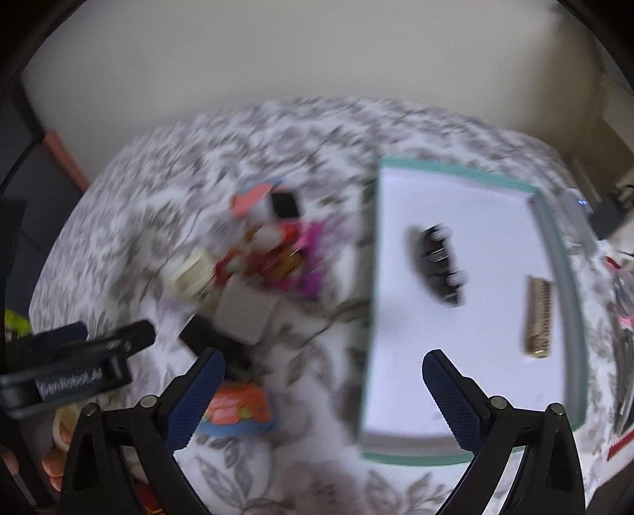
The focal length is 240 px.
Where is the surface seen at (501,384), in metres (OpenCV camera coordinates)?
(0.156, 0.092, 0.154)

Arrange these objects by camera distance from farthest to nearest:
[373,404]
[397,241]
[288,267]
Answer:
[397,241] > [288,267] > [373,404]

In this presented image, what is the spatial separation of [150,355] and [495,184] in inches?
17.96

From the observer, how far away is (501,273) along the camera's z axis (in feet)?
0.65

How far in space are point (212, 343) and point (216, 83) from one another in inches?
24.13

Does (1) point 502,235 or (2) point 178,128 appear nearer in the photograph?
(1) point 502,235

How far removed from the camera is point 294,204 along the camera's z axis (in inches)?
8.83

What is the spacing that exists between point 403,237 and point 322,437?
198mm

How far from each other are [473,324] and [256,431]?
0.663 ft

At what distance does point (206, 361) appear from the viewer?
91mm

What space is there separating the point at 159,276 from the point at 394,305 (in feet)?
0.88

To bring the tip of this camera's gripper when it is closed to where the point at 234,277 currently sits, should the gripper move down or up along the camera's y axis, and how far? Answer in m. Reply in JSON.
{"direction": "up", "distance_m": 0.038}

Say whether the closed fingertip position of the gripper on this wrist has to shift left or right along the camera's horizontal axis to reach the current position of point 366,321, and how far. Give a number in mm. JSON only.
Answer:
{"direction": "right", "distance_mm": 37}

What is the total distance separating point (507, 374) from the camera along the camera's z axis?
15.7 cm

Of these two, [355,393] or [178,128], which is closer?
[355,393]

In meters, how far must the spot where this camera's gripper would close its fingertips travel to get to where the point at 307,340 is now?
0.07

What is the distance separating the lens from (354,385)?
0.590 feet

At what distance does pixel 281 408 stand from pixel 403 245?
18.6cm

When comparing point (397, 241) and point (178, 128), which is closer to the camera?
point (397, 241)

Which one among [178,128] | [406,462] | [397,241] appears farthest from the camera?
[178,128]

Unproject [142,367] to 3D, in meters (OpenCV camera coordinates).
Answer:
(-0.197, 0.098, 0.204)

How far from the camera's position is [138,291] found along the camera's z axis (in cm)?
24.9

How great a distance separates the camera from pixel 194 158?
36.9 centimetres

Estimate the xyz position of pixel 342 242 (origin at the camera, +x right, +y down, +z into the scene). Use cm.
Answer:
(2.1, -3.7, 24.1)

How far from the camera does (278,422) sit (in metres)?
0.17

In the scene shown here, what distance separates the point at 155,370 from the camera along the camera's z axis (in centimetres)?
20.1

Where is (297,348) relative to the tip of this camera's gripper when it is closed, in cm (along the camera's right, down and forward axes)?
(-2.1, 2.2, 7.0)
